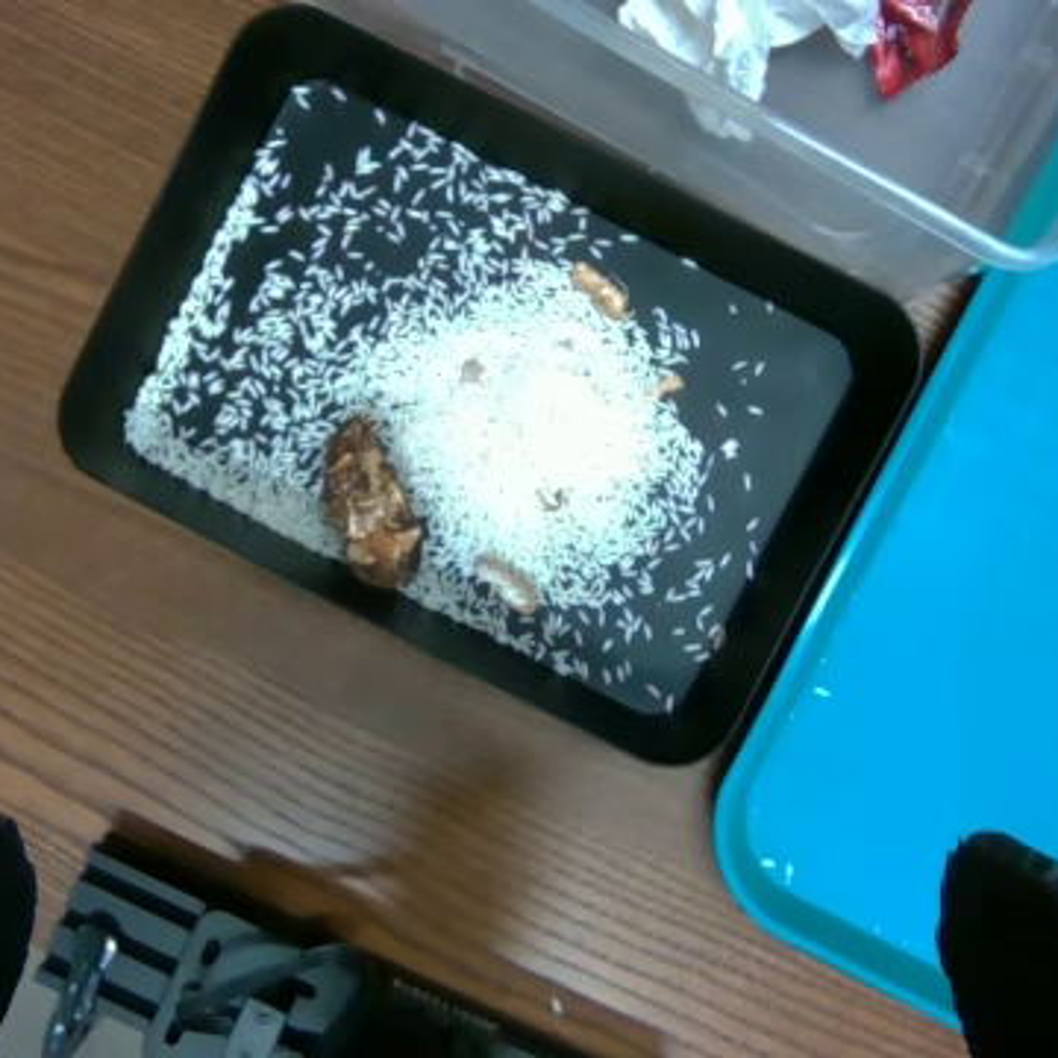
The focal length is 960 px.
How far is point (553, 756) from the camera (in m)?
0.38
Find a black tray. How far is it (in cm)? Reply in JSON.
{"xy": [295, 48], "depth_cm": 35.4}
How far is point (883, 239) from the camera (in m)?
0.30
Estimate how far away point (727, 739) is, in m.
0.35
